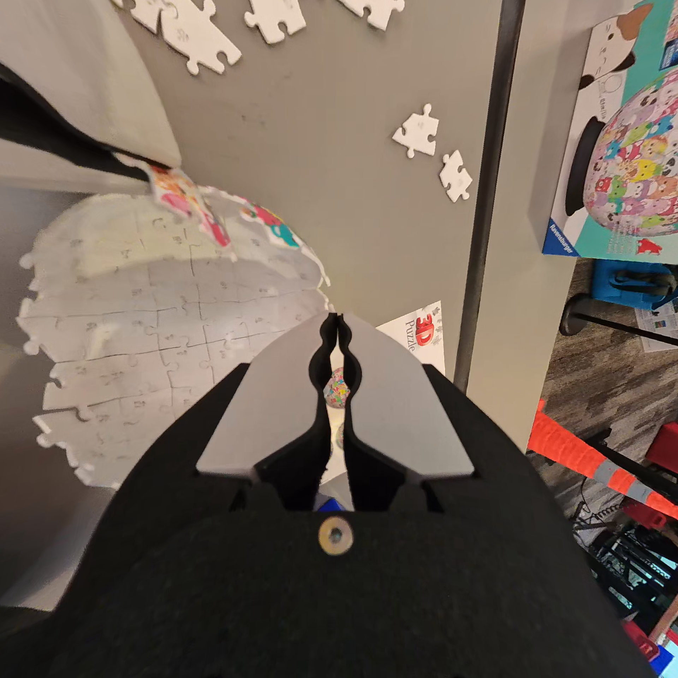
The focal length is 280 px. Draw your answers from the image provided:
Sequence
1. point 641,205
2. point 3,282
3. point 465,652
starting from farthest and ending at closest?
point 641,205 > point 3,282 > point 465,652

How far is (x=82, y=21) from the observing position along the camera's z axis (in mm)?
46

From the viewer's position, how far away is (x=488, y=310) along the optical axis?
1.039ft

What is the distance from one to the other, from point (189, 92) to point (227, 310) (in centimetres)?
12.3

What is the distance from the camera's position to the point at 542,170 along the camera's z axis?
280mm

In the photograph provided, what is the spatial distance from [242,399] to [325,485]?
263 mm

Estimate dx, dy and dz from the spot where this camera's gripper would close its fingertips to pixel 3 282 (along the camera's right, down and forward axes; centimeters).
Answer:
(-17.9, -2.0, 0.9)

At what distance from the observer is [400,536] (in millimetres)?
49

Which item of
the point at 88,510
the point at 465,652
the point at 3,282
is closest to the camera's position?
the point at 465,652

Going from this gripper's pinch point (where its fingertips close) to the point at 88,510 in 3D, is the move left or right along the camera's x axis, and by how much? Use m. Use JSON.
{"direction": "left", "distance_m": 0.184}

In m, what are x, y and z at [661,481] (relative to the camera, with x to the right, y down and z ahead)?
(2.061, 0.908, 1.818)

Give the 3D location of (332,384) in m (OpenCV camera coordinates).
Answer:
(-0.006, 0.042, 0.263)

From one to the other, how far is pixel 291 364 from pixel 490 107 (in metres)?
0.284

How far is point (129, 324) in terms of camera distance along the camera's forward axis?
0.455 ft

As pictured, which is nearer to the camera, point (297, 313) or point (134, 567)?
point (134, 567)

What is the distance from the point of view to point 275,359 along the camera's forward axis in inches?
3.74

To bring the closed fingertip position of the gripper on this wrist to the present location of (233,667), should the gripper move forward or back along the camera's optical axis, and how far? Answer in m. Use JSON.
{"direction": "back", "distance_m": 0.106}

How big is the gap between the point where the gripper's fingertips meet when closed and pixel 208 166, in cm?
12.6

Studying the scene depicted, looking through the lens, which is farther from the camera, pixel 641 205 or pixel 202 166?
pixel 641 205

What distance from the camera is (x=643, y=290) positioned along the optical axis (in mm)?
1310

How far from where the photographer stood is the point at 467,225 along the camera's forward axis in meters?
0.266

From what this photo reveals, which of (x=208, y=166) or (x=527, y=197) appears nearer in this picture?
(x=208, y=166)

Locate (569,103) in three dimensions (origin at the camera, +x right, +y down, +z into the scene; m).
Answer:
(0.216, -0.220, 0.267)

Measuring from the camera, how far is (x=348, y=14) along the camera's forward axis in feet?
0.574

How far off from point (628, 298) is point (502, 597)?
1994mm

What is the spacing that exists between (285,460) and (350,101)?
0.227m
